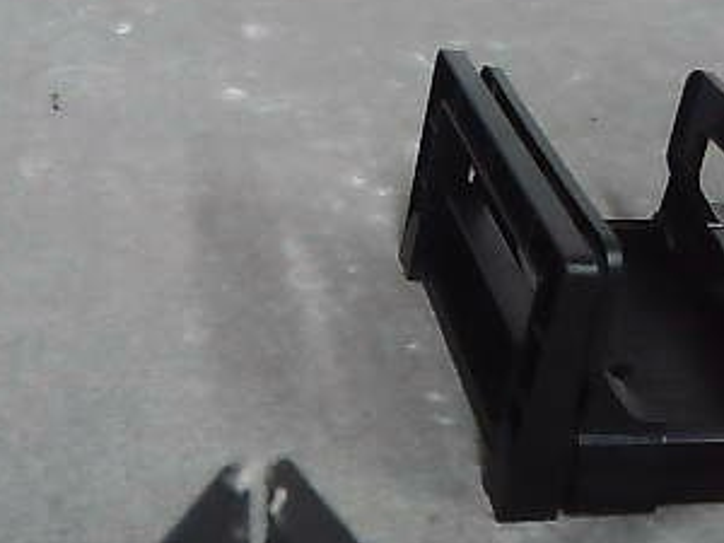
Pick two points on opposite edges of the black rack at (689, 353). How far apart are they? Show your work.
Real size ≈ 12.8 cm
Opposite edges: (707, 73), (707, 498)
Size in the image = 498 − 73 = 425 px
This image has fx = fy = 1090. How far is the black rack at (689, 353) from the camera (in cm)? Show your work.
Depth = focal length × real size ÷ size in the image = 1090 × 12.8 ÷ 425 = 32.8 cm
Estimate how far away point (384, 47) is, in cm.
54.3
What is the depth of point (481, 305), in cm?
31.1
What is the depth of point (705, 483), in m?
0.288
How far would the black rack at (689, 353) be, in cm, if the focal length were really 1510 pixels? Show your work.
Depth = focal length × real size ÷ size in the image = 1510 × 12.8 ÷ 425 = 45.5 cm
